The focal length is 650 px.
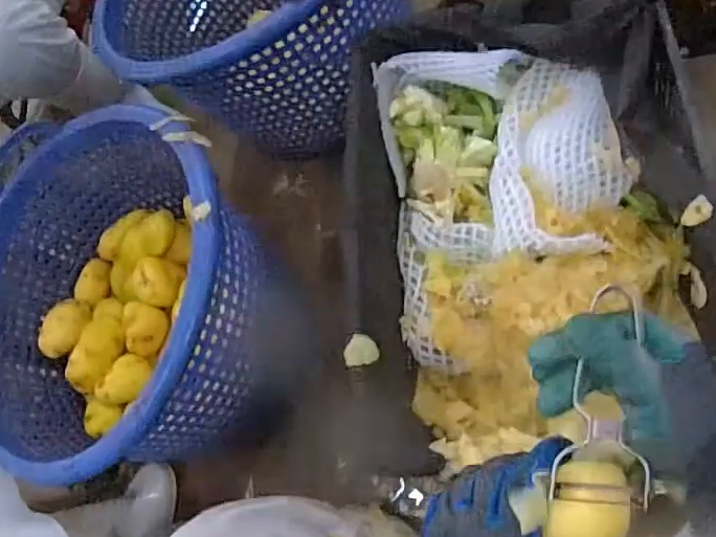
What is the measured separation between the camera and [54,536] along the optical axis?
68.7 cm

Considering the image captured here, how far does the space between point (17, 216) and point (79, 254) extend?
124 mm

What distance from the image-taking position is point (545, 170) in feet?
2.034

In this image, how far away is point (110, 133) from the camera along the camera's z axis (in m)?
0.859

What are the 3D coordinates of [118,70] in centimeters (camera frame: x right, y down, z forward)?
(-33.0, -27.7, 81.2)

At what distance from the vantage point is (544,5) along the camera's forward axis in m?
0.613

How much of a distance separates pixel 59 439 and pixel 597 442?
2.333ft

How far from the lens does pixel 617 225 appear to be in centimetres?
63.4

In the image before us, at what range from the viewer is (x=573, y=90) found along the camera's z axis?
2.068ft

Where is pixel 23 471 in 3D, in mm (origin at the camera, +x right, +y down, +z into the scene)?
(-393, 212, 644)

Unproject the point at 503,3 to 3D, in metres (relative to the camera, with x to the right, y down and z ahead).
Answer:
(0.145, -0.290, 0.642)

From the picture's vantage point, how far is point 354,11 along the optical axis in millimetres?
778

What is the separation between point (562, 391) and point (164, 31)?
88.8 cm

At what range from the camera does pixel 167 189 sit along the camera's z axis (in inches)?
36.98

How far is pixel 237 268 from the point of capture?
72.4 centimetres
